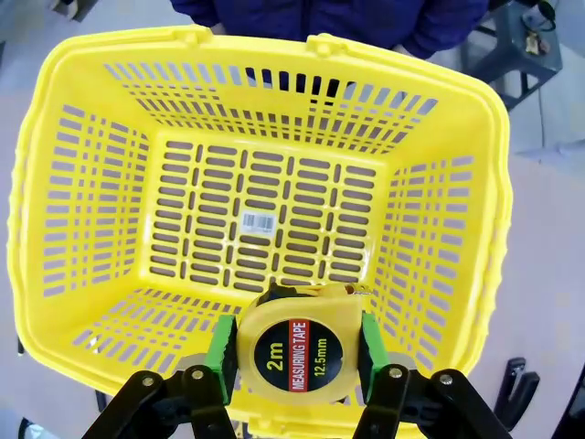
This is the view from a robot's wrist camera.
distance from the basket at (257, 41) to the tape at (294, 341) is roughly 0.176 m
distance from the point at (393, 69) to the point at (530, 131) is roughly 1.502 m
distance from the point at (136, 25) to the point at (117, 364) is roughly 1.540 m
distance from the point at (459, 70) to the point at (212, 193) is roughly 1.294 m
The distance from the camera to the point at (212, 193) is 0.376 m.
